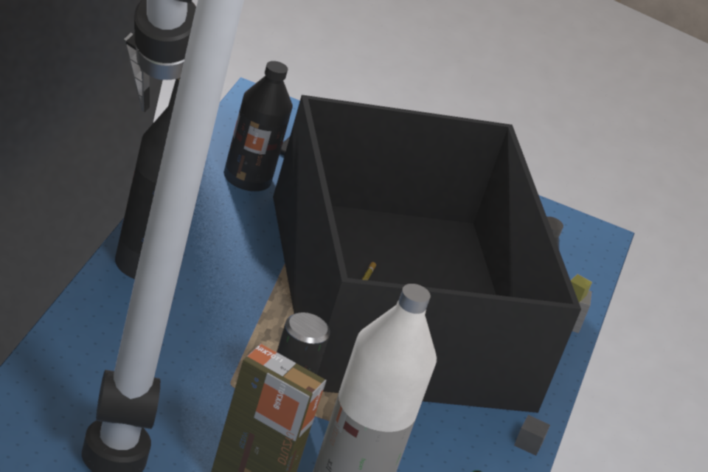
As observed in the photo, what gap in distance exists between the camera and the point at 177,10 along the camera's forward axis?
77.39 inches

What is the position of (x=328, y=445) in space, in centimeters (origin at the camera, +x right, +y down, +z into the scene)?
(-2.8, 22.9, 201.1)

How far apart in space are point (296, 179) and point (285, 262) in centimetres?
11.1

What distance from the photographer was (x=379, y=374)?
1.922 m

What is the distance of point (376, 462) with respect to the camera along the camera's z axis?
1991 mm

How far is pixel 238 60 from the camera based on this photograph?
4.221 meters

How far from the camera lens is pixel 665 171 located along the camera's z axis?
4.310m

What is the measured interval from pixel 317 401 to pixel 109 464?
0.784 feet

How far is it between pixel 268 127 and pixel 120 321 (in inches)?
15.08

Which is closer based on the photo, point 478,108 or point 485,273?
point 485,273

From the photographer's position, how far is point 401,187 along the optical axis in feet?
8.387

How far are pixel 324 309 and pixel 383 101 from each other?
208.1 cm

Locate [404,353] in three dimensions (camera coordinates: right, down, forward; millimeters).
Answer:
(53, 123, 1917)

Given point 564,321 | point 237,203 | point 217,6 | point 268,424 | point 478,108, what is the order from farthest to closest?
point 478,108 > point 237,203 > point 564,321 > point 268,424 > point 217,6

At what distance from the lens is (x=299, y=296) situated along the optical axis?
2.325m

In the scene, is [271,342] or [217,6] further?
[271,342]

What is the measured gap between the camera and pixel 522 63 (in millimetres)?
4558
